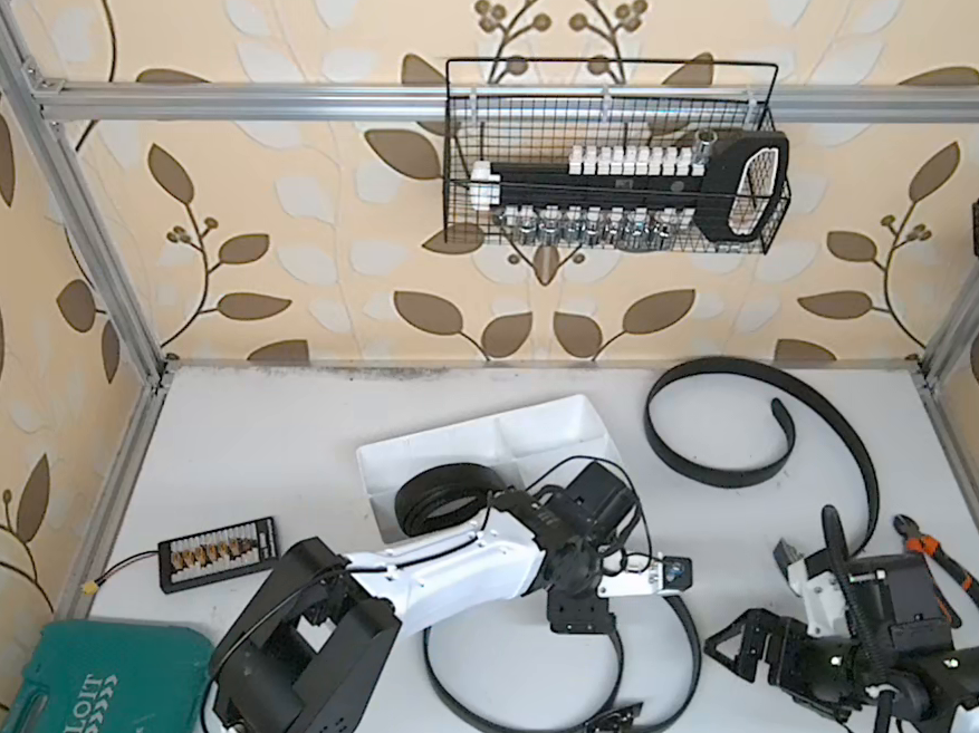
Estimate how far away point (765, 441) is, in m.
1.142
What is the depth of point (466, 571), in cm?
60.5
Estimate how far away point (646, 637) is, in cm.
96.9
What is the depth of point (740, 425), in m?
1.167
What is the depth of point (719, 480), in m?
1.093
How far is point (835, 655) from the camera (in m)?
0.722
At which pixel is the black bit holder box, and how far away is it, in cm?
(247, 549), 101.5 cm
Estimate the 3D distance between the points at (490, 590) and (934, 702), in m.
0.334
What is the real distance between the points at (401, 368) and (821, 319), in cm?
62.4
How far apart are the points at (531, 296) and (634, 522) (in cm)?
49.5
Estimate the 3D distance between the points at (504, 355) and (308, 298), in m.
0.302
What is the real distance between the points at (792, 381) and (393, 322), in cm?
58.2
